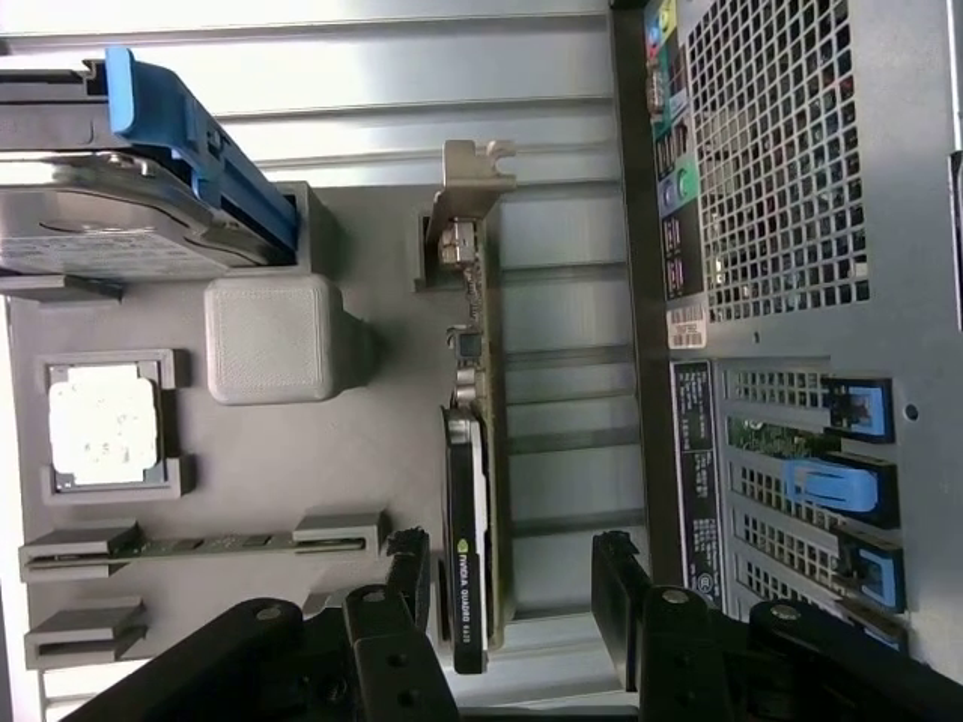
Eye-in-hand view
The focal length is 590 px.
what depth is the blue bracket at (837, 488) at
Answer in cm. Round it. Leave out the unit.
15
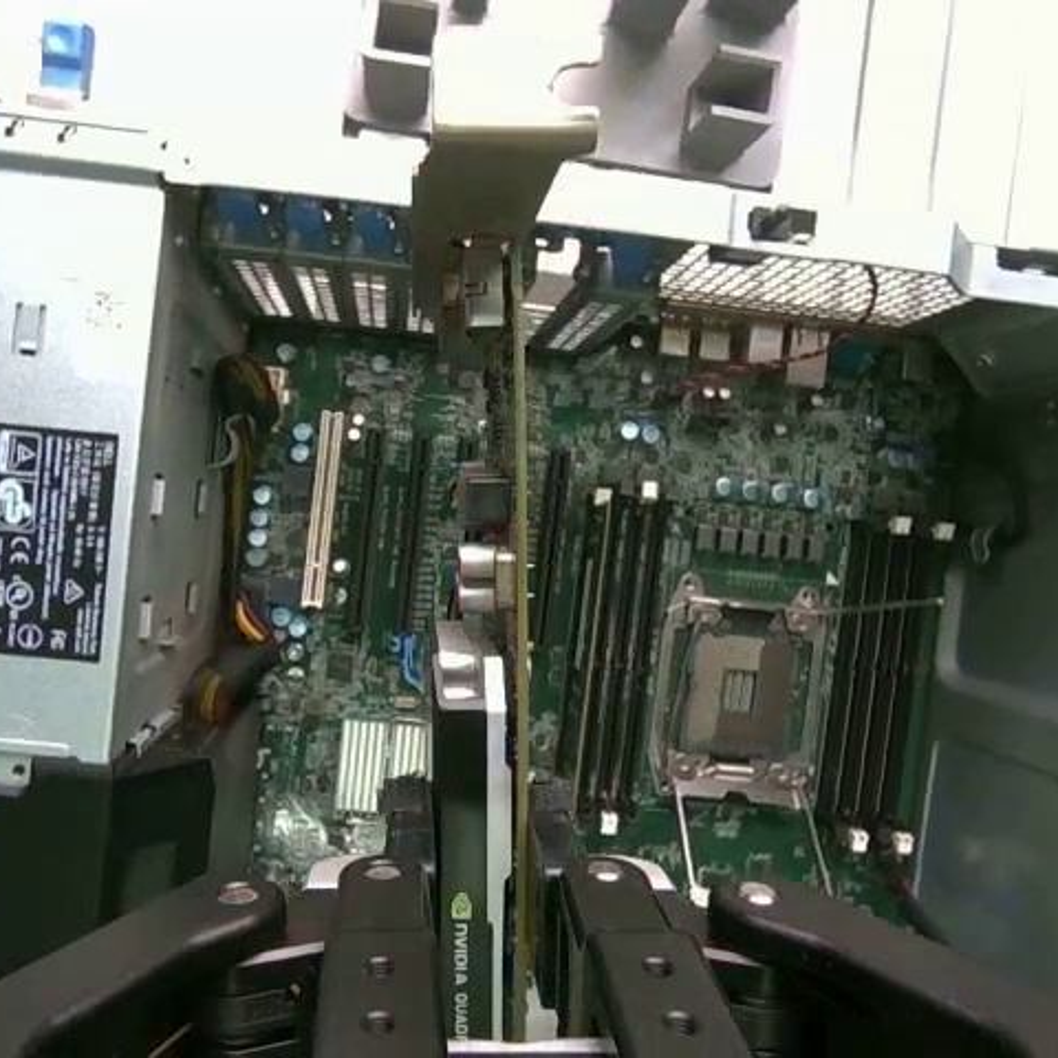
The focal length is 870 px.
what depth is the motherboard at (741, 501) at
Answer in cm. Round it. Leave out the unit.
40
